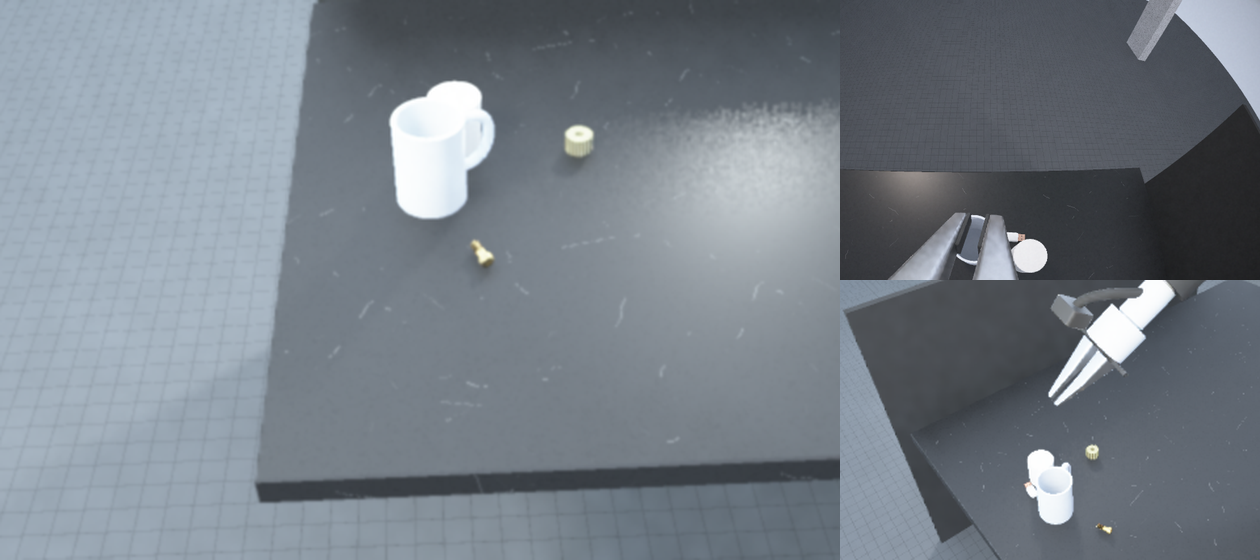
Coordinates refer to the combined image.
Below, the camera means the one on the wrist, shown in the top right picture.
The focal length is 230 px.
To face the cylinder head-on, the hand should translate 32 millimeters right and 165 millimeters down.
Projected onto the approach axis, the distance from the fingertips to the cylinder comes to 141 millimeters.
